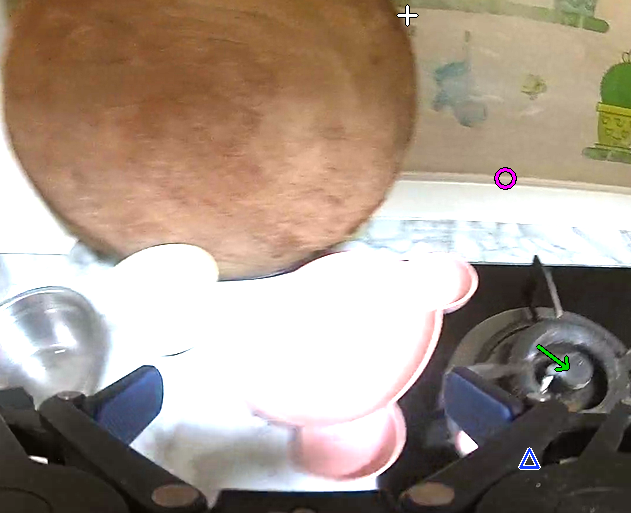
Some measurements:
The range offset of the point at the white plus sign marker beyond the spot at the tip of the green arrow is 97 millimetres.
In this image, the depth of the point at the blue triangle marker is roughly 65 millimetres.
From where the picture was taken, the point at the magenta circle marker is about 500 millimetres away.
